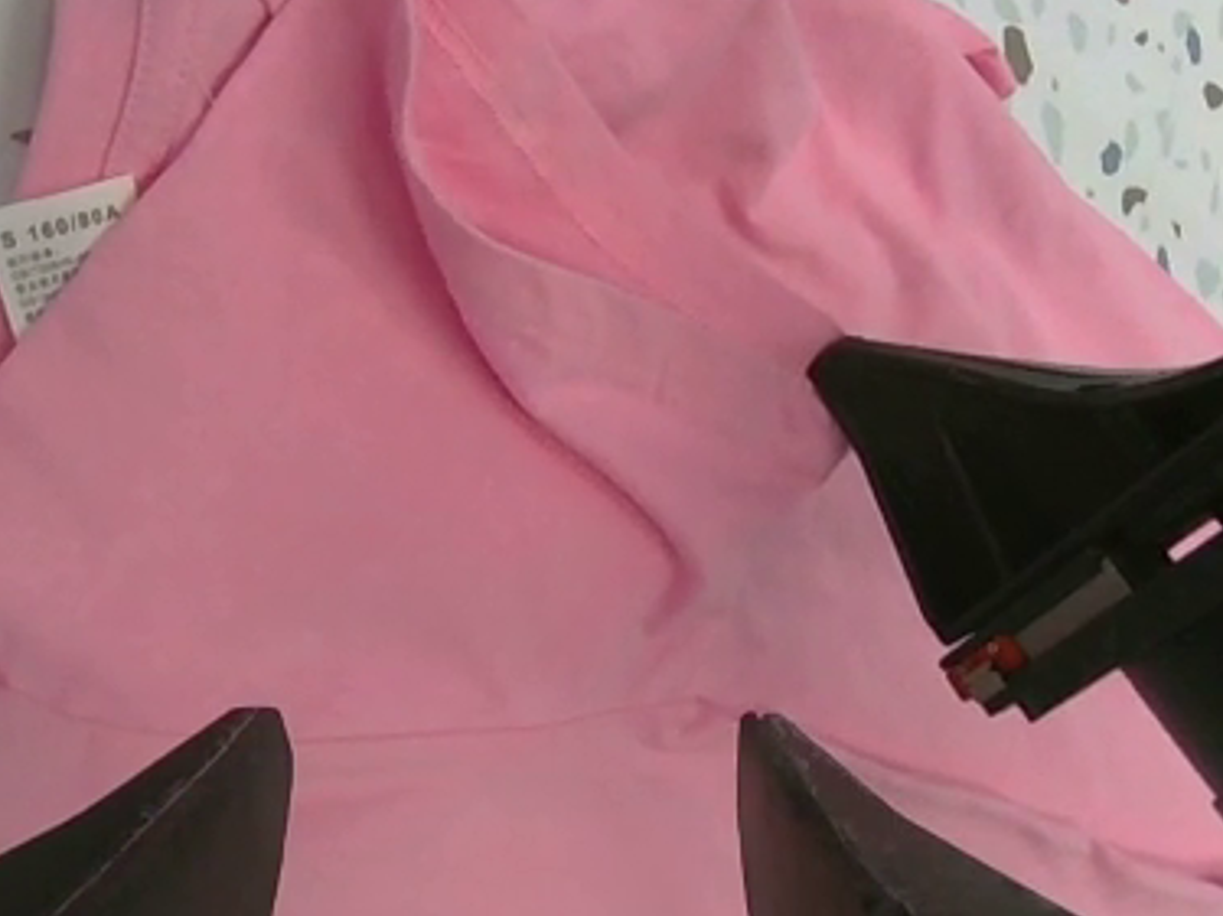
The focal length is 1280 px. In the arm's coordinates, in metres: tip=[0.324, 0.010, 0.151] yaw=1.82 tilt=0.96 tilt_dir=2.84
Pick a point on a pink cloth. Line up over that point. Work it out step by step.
Pink cloth: at (415, 438)
Spot straight below the gripper: (112, 599)
Error right in the image: about 0.072 m
Error up in the image: about 0.033 m
Image right, in the arm's axes = (cos(yaw), sin(yaw)) = (cos(1.82), sin(1.82)) = (-0.247, 0.969)
Image up, in the arm's axes = (-sin(yaw), cos(yaw)) = (-0.969, -0.247)
Move = error right * image right + error up * image up = 0.072 * (-0.247, 0.969) + 0.033 * (-0.969, -0.247) = (-0.050, 0.062) m
Goal = tip + move = (0.324, 0.010) + (-0.050, 0.062) = (0.274, 0.072) m
Distance to move = sqrt((-0.050)^2 + 0.062^2) = 0.080 m
Lined up before the move (within 0.02 m)? 0.080 >= 0.02, so no
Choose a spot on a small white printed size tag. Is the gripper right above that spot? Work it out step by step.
Small white printed size tag: at (40, 236)
Spot straight below the gripper: (112, 599)
Error right in the image: about -0.016 m
Error up in the image: about 0.071 m
Image right, in the arm's axes = (cos(yaw), sin(yaw)) = (cos(1.82), sin(1.82)) = (-0.247, 0.969)
Image up, in the arm's axes = (-sin(yaw), cos(yaw)) = (-0.969, -0.247)
Move = error right * image right + error up * image up = -0.016 * (-0.247, 0.969) + 0.071 * (-0.969, -0.247) = (-0.065, -0.033) m
Goal = tip + move = (0.324, 0.010) + (-0.065, -0.033) = (0.259, -0.023) m
Distance to move = sqrt((-0.065)^2 + (-0.033)^2) = 0.073 m
Lined up (within 0.02 m)? 0.073 >= 0.02, so no
